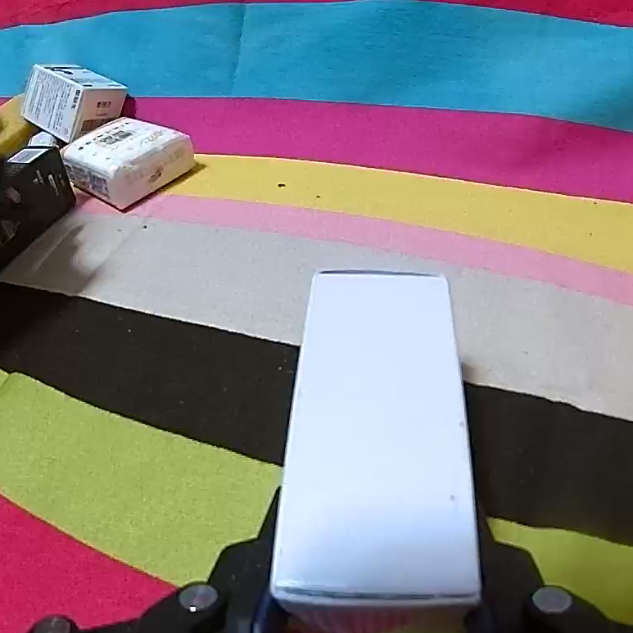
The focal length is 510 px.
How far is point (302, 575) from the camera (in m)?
0.084
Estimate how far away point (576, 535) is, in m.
0.131
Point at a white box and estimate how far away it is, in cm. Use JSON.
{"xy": [377, 542], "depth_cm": 8.9}
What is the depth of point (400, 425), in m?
0.106
